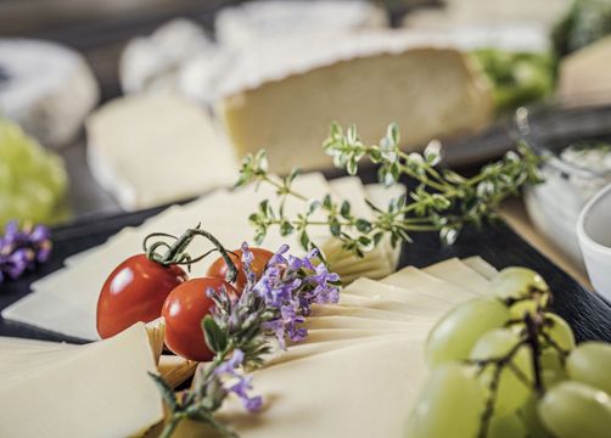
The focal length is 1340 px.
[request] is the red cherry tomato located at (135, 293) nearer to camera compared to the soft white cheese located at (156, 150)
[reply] yes
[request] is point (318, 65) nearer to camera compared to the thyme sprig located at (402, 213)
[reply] no
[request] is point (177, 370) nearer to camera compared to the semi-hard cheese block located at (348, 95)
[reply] yes
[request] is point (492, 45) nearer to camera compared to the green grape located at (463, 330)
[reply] no
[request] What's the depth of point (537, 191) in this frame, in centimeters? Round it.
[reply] 50 cm
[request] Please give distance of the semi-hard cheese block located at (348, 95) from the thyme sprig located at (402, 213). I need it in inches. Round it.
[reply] 8 in
